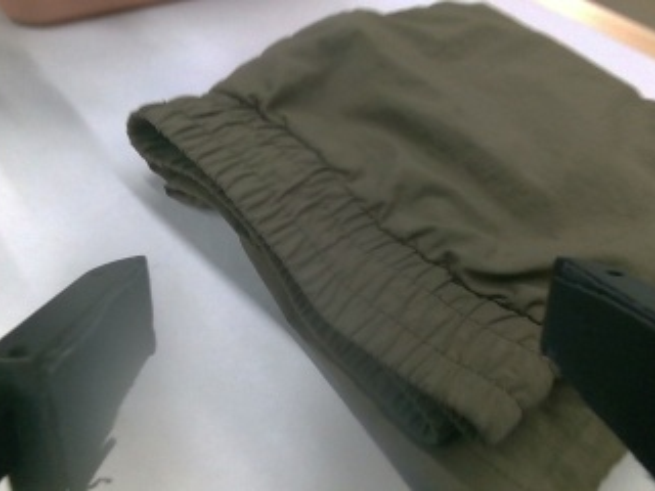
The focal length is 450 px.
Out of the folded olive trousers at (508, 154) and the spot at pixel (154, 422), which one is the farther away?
The folded olive trousers at (508, 154)
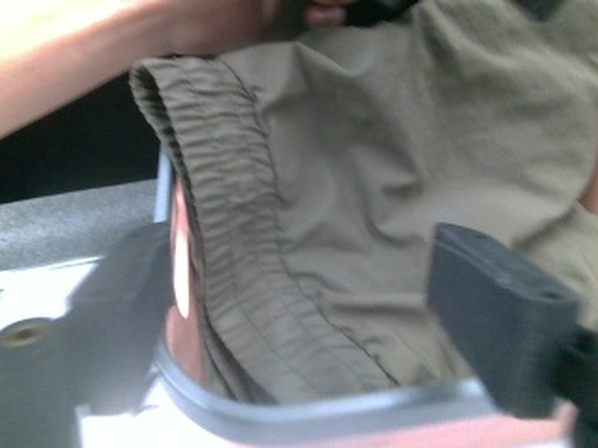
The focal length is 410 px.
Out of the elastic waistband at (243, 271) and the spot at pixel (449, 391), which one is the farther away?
The elastic waistband at (243, 271)
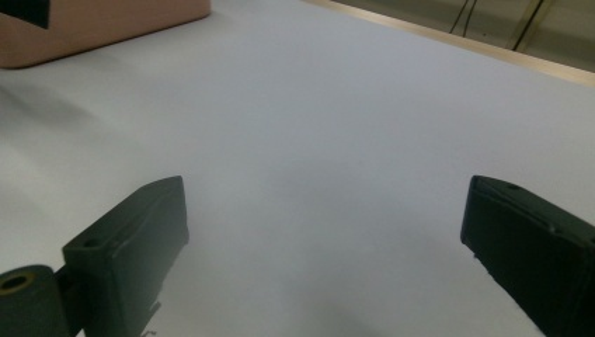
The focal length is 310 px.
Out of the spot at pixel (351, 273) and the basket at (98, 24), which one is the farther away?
The basket at (98, 24)
